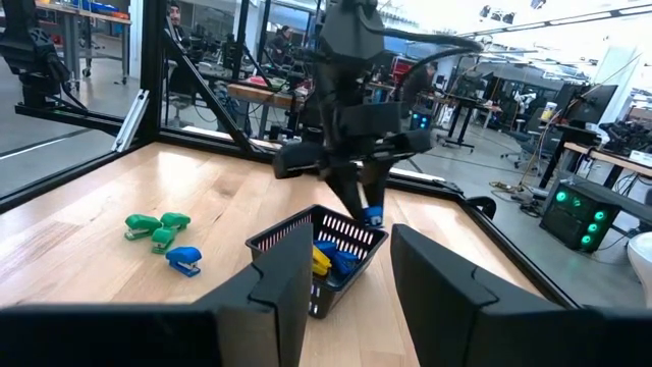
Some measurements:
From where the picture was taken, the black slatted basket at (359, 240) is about 17.2 inches away.
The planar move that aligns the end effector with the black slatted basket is 1.4 inches right and 6.6 inches down.
